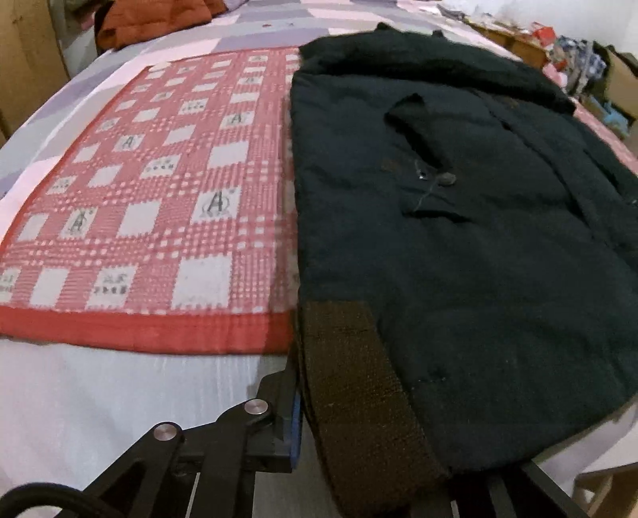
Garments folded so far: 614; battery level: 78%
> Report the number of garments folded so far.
614 garments
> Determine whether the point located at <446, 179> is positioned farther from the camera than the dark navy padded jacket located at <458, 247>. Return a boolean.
true
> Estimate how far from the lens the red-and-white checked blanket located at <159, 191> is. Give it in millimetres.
237 millimeters
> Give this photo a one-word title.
Laundry
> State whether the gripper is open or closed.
Open
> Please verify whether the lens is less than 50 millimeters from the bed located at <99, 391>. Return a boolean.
false
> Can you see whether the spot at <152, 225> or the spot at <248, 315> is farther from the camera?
the spot at <152, 225>
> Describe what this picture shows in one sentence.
A robot gripper is at the edge of a dark padded garment lying on a bed, next to a red-and-white checked cloth, with an orange padded item further back.
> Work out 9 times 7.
63
